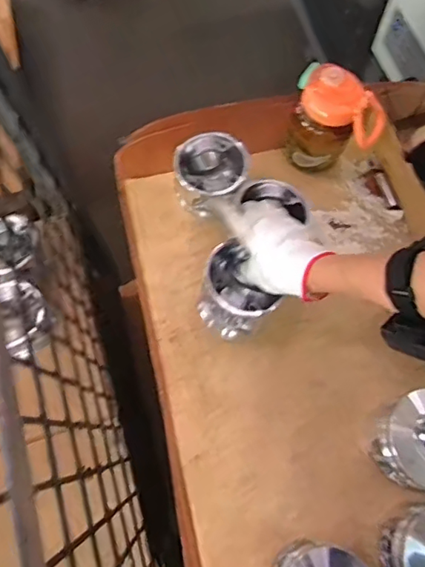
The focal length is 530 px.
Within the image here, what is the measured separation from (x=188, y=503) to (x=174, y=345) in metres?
0.167

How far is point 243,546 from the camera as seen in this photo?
24.88 inches

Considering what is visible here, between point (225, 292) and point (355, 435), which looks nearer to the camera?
point (225, 292)

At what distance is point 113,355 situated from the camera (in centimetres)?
108.6

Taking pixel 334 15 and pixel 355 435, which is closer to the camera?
pixel 355 435

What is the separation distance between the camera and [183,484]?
0.643m

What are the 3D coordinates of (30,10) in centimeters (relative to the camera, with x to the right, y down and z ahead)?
(-63.3, -94.4, 169.8)

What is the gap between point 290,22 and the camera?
1.902 m

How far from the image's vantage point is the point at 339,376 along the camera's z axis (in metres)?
0.689

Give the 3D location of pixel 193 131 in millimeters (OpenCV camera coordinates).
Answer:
(-27, -230, 772)

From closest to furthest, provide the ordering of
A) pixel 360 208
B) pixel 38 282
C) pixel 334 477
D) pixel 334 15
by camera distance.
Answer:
pixel 334 477 < pixel 360 208 < pixel 38 282 < pixel 334 15

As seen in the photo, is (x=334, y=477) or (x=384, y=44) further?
(x=384, y=44)

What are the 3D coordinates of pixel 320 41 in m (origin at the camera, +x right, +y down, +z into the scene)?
(0.306, -0.679, 1.395)

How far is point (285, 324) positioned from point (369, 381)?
119mm

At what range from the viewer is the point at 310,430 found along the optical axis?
67.1 centimetres

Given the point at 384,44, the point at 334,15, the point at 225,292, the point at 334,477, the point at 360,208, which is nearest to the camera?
the point at 225,292

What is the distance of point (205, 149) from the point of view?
0.683 m

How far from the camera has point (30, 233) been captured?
814 mm

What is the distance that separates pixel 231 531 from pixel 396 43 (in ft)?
2.604

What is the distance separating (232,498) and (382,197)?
0.424 metres

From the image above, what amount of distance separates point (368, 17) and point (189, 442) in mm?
783

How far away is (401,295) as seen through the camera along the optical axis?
1.544 ft

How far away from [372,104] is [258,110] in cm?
22.0
